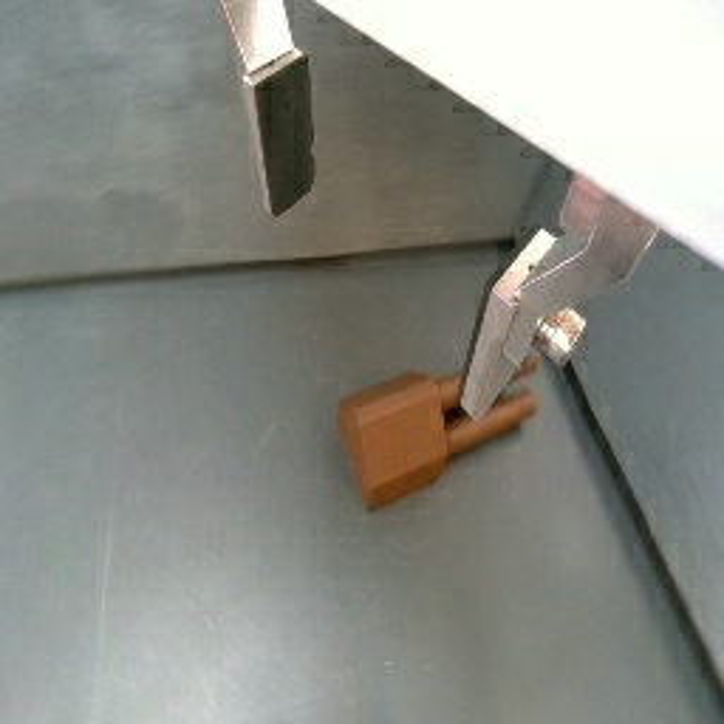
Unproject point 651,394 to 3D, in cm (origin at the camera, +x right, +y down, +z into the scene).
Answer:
(15.2, 1.2, 22.3)

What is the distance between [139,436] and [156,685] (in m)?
0.09

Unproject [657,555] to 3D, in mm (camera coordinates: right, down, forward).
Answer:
(149, 71, 214)

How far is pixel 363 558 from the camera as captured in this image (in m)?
0.20

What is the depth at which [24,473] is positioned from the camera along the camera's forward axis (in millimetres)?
209

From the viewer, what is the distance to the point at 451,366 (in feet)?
0.85

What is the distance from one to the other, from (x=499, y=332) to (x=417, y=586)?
0.12m

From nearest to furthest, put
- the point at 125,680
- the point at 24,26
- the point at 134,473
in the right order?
the point at 125,680 → the point at 134,473 → the point at 24,26

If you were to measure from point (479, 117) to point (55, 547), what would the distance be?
29.6cm

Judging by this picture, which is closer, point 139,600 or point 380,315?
point 139,600

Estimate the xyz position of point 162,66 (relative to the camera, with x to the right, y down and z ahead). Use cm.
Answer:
(-11.0, -12.7, 25.1)

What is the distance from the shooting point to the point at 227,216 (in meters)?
0.27

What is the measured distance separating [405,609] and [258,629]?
0.06m

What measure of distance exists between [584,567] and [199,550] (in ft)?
0.59

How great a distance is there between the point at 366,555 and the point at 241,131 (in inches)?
7.68

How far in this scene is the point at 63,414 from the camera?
0.740 feet

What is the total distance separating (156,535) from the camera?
201 mm

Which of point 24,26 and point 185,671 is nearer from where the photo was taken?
point 185,671

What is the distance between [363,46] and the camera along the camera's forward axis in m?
0.27

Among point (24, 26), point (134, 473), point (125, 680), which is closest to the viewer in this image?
point (125, 680)

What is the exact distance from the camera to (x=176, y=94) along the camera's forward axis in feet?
0.83

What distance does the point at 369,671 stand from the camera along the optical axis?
181 mm

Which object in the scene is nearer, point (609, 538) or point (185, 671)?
point (185, 671)
